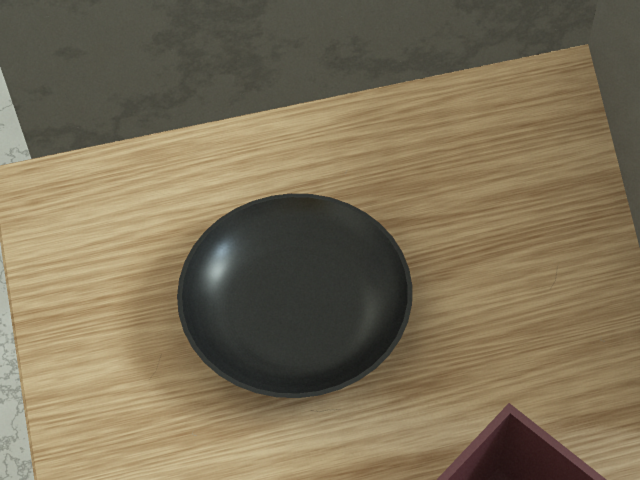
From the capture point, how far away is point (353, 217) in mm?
880

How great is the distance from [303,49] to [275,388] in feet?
2.023

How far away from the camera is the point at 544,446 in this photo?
0.741 m

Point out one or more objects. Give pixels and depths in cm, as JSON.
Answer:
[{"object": "bowl", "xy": [294, 295], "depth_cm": 87.2}]

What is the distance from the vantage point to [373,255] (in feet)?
2.870

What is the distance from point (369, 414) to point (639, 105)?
0.827 ft

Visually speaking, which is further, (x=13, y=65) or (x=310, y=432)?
(x=13, y=65)

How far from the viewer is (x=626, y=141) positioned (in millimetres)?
899

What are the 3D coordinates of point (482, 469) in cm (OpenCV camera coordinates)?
(9.0, 12.8, 77.8)

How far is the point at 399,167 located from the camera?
36.49 inches

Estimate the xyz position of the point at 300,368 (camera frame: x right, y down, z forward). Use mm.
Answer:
(-12, 78, 844)

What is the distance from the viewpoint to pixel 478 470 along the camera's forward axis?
0.771 meters

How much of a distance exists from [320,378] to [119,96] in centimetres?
61.1

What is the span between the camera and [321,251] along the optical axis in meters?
0.887

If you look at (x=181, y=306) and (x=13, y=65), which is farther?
(x=13, y=65)

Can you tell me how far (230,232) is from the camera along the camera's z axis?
88.1 cm

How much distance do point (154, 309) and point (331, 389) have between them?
133mm

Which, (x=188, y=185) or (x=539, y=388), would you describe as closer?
(x=539, y=388)
